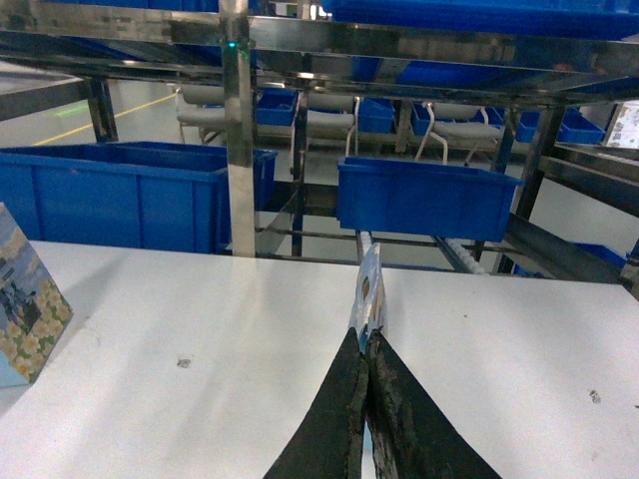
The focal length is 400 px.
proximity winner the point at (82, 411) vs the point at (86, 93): the point at (82, 411)
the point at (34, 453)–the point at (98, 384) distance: 3.1 in
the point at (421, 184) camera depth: 40.5 in
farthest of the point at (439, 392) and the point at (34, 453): the point at (439, 392)
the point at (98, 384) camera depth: 16.5 in
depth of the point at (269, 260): 25.7 in
